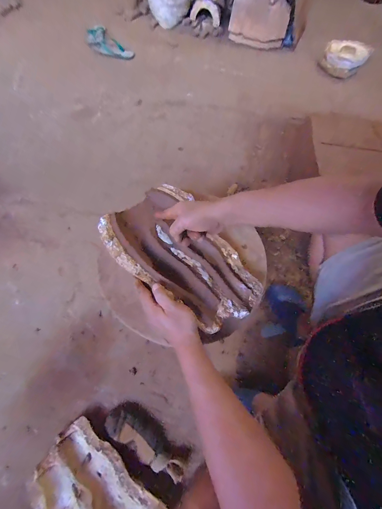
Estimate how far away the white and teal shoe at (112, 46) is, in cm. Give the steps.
Edge pixels: (90, 28), (128, 60)
Actual span across the line of sight ≈ 31.8 cm
Span in pixels = √((128 − 90)² + (60 − 28)²) = 50 px
Focal length ≈ 210 px
Depth = focal length × actual span / span in pixels = 210 × 31.8 / 50 = 133.6 cm
